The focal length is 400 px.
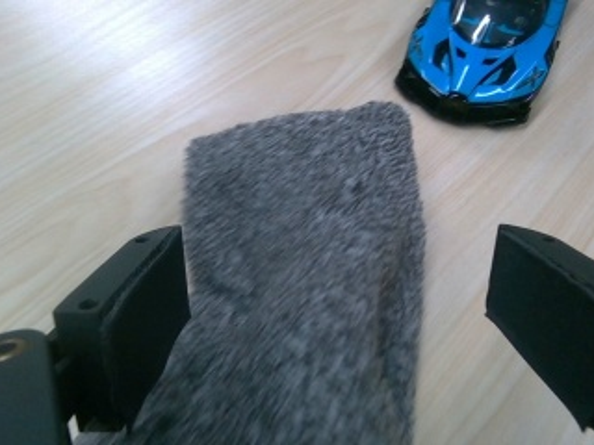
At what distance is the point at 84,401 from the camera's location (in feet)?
0.212

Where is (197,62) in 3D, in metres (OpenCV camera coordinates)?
(-0.056, -0.091, 0.227)

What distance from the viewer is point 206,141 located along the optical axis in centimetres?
18.9

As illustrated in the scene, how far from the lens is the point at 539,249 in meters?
0.080

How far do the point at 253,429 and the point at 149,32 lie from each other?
232 mm

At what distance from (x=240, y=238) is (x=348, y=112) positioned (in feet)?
0.267

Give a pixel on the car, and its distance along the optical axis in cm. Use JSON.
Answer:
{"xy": [485, 50], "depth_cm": 18.8}

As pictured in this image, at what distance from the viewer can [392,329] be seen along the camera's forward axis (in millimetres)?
145

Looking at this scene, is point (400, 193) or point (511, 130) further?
point (511, 130)

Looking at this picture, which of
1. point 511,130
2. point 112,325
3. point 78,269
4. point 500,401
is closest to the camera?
point 112,325

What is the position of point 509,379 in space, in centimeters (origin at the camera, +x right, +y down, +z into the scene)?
(7.5, 5.5, 14.0)

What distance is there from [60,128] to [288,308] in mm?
160

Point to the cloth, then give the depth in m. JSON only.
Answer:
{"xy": [303, 279], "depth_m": 0.135}

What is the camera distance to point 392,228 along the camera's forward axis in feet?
0.511

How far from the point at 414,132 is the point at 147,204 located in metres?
0.130

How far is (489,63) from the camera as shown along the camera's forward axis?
186mm

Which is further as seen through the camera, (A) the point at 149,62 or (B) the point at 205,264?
(A) the point at 149,62

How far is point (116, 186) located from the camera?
18.5 centimetres

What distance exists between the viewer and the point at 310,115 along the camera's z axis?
190 mm
